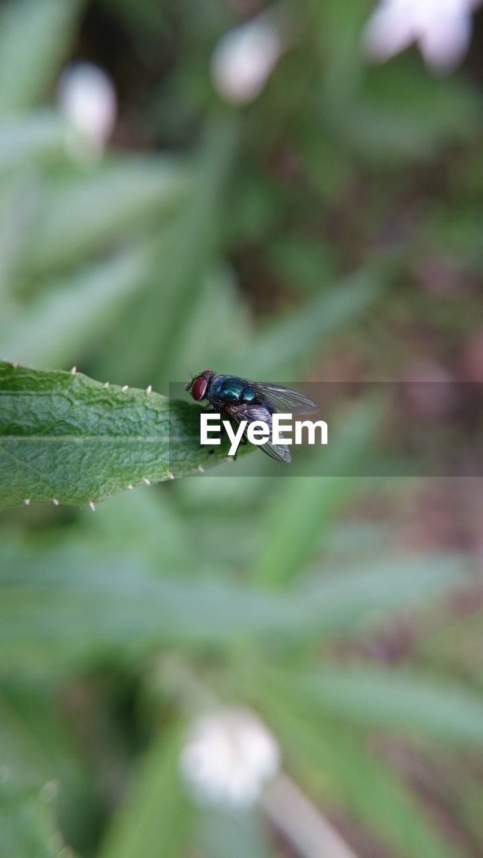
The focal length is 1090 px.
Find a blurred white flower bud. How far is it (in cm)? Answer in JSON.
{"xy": [229, 759], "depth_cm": 12.7}
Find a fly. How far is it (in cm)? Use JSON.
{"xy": [250, 402], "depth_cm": 8.1}
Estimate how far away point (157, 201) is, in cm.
15.5
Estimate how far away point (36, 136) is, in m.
0.10
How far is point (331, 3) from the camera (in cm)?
14.4
